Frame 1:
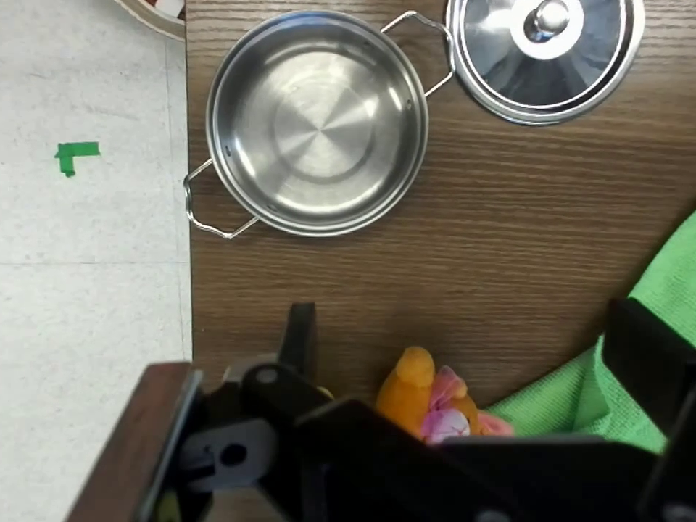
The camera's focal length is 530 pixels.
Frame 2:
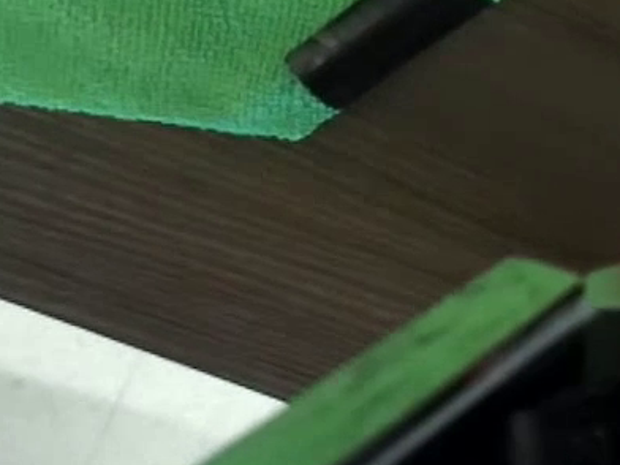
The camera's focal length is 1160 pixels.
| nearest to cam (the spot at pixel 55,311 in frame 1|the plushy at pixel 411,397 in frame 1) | the plushy at pixel 411,397 in frame 1 |
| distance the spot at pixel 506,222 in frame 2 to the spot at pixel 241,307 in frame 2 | 8 cm |
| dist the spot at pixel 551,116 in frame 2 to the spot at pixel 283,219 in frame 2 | 8 cm |
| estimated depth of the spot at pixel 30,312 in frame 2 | 34 cm |
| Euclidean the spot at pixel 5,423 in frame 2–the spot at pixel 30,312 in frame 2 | 99 cm |
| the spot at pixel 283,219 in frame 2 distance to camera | 32 cm |
